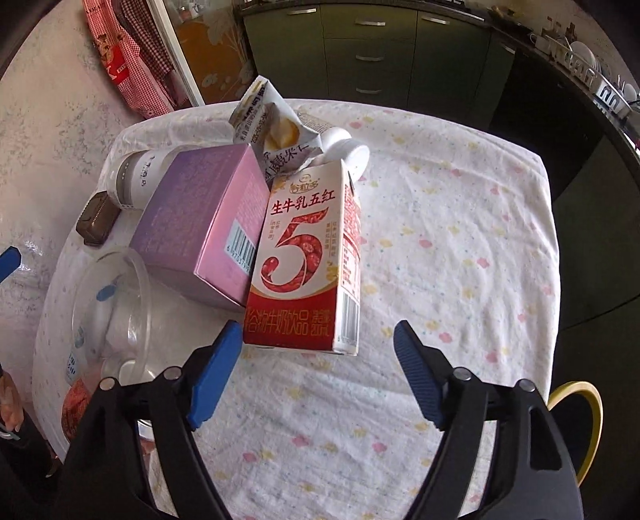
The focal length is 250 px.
Q: Estimate the camera's range to the point at <488, 345>. [centimeters]
A: 13.1 cm.
Q: Estimate the camera's range to the point at <366, 196>. [centimeters]
A: 18.8 cm.
Q: Estimate the camera's range to the point at <180, 317>. [centimeters]
A: 16.2 cm.
Q: Estimate the camera's range to the point at <324, 340>. [centimeters]
A: 10.3 cm.
Q: Estimate the camera's range to the point at <401, 80>. [centimeters]
A: 100.0 cm.
Q: Estimate the camera's range to the point at <123, 171>. [centimeters]
A: 16.5 cm.
Q: depth of the point at <417, 244>
[centimeters]
A: 16.7 cm.
Q: I want to know how far the point at <366, 196> is from the point at <324, 340>. [centimeters]
A: 12.6 cm.
